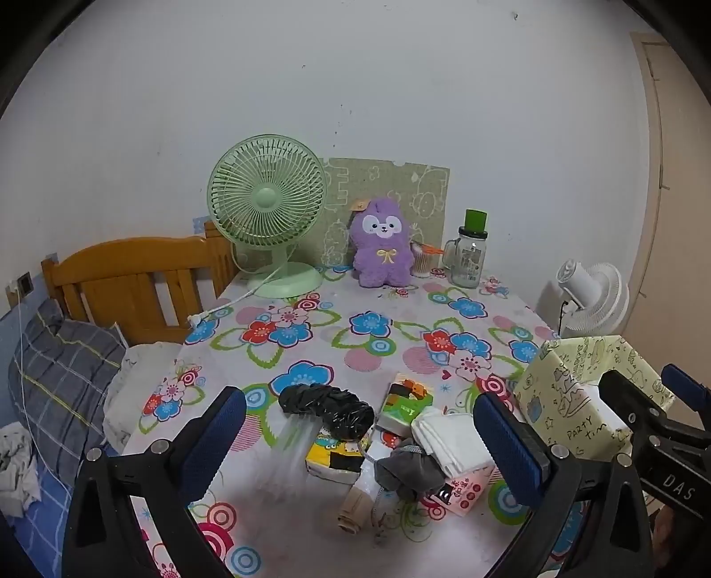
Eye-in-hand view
Quick one: depth of pixel (177, 188)? Give it in cm.
56.0 centimetres

Give me the range from the camera to pixel (558, 240). Give it in cm.
73.2 centimetres

From this vantage point, how far off is pixel (376, 422)? Give it in cm.
29.0 centimetres

